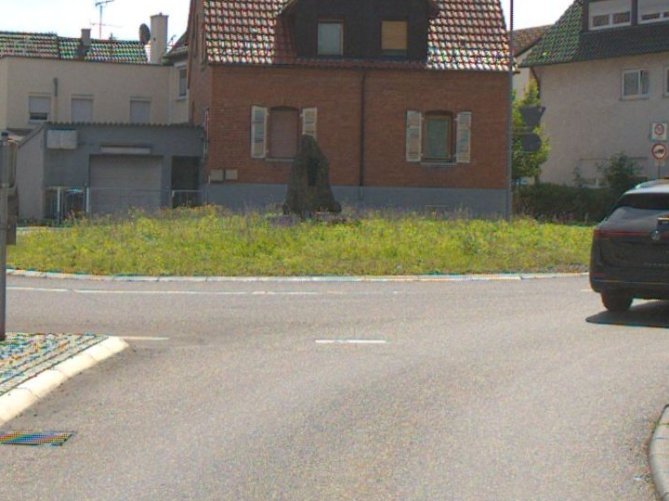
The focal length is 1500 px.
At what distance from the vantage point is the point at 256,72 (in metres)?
45.8

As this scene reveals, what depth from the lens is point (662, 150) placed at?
179 ft

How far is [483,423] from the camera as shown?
9260 mm

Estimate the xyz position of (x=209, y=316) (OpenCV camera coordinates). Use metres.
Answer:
(-1.37, 0.70, 16.51)

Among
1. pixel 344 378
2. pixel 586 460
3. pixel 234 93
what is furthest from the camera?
pixel 234 93

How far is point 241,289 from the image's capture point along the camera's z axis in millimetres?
20128

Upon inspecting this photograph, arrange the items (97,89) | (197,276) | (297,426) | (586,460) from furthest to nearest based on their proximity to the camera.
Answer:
(97,89)
(197,276)
(297,426)
(586,460)

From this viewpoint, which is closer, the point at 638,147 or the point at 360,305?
the point at 360,305

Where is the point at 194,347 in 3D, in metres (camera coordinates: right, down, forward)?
(-1.24, 0.82, 13.38)

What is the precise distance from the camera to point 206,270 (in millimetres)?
22611

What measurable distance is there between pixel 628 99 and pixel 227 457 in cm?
5210

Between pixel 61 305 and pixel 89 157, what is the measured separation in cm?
2992

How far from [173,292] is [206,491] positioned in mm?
12668

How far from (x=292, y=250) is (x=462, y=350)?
35.4 feet

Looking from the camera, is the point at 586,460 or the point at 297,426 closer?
the point at 586,460

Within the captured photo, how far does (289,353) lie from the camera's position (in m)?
13.0

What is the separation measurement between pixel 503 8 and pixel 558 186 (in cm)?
1205

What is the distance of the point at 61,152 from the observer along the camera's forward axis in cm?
4711

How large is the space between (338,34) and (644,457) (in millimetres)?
38950

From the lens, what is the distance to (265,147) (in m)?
45.9

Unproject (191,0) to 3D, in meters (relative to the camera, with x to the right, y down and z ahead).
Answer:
(-4.89, -8.24, 51.34)

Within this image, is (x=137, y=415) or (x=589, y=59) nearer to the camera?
(x=137, y=415)

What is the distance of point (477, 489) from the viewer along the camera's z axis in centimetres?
743
